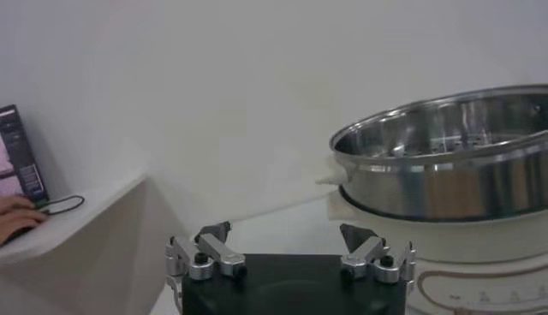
- Guess how far the surface at (467,36) is from the lens. Measure in cm. A rough figure will do. Write numbers in words.
- Sixty-three centimetres.
- Is the surface at (242,18) set back farther from the camera than the surface at (485,251)? Reply YES or NO.
- YES.
- Looking at this photo, would you say the surface at (481,271) is nearer to the camera than the surface at (459,30)? Reply YES or NO.
- YES.
- The surface at (118,269) or the surface at (62,30), which one's closer?
- The surface at (62,30).
- Could you tell me how far apart the surface at (242,18) and the surface at (467,36) really are, in cm? A rough figure will do. Write numbers in words.
- Fifty-two centimetres.
